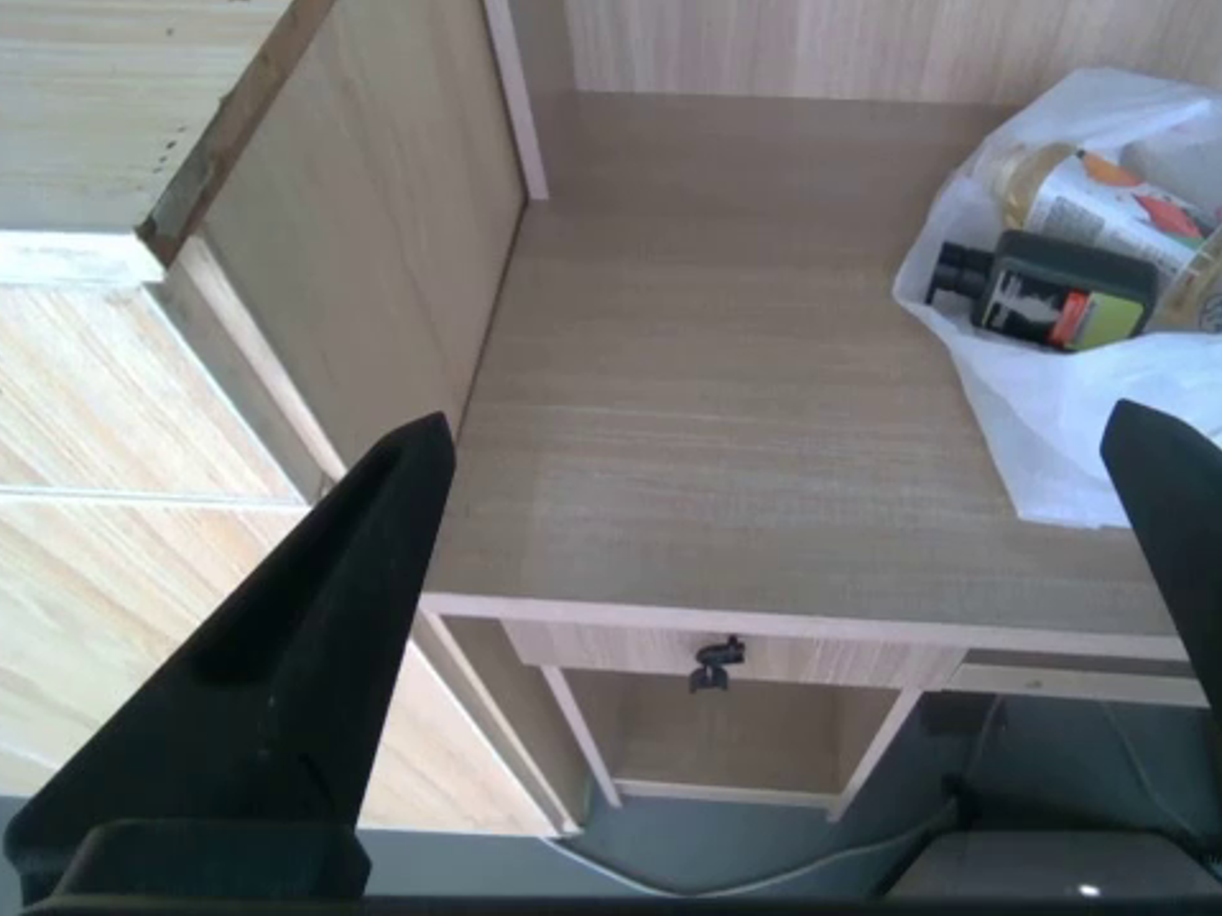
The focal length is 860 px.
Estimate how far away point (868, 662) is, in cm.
52.5
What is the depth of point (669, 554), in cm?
45.8
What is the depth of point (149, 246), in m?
0.237
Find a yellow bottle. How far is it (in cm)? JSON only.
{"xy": [1080, 200], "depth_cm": 53.9}
